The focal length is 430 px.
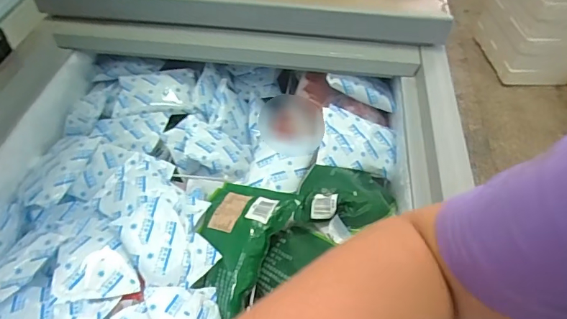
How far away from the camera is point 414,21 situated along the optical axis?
73.8 cm

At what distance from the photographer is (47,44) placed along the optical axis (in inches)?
30.81

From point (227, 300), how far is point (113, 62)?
0.556 m

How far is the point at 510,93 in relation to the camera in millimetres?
2034

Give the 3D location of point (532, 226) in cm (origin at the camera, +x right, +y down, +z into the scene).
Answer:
(11.9, 3.2, 20.3)

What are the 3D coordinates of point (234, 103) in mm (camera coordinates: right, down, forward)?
(-94, -108, 828)

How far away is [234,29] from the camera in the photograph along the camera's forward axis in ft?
2.558

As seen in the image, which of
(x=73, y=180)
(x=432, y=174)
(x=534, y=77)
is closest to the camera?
(x=73, y=180)

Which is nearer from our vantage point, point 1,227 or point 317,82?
point 1,227

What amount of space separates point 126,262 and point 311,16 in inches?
19.66

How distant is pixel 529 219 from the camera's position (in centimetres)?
20.6

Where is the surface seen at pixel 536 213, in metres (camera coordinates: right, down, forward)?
(0.120, 0.026, 0.203)

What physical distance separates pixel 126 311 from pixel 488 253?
0.454 m

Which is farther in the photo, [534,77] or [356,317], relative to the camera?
[534,77]

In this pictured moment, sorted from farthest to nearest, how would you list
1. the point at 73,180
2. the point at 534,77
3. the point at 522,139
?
the point at 534,77, the point at 522,139, the point at 73,180

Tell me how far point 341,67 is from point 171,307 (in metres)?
0.481

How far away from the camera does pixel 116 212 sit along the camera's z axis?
0.620m

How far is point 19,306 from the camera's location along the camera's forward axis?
0.531 metres

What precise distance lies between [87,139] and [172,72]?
0.687 ft

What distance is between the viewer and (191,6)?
2.464 ft

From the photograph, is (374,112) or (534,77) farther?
(534,77)

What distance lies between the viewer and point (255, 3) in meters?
0.734

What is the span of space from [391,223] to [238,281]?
0.349 metres
